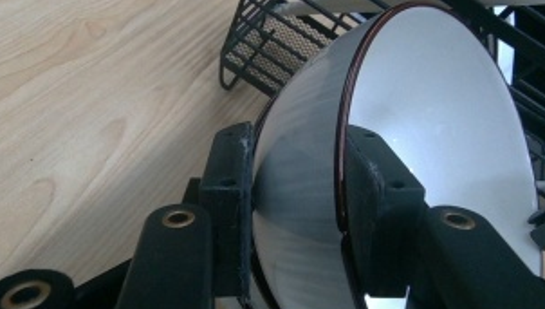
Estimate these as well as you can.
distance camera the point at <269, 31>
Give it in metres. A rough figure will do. Around 0.28 metres.
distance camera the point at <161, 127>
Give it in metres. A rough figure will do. Around 0.22 metres.
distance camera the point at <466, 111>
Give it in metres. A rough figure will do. Around 0.16 metres.
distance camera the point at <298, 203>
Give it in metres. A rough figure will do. Around 0.09 metres.
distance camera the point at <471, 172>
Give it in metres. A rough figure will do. Around 0.17 metres.
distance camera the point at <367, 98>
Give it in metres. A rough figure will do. Around 0.16 metres.
